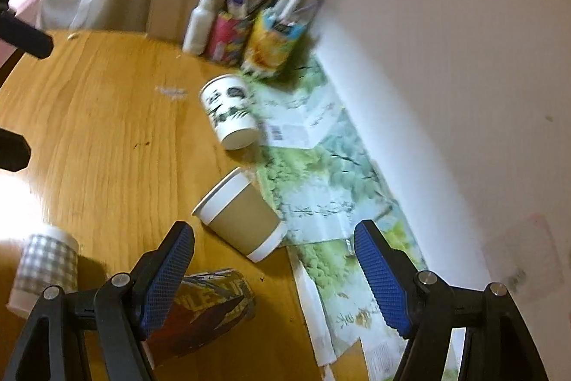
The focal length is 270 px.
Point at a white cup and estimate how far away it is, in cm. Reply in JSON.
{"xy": [224, 99], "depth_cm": 33.9}
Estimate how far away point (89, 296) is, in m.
0.064
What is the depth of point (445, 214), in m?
0.221
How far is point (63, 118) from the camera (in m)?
0.278
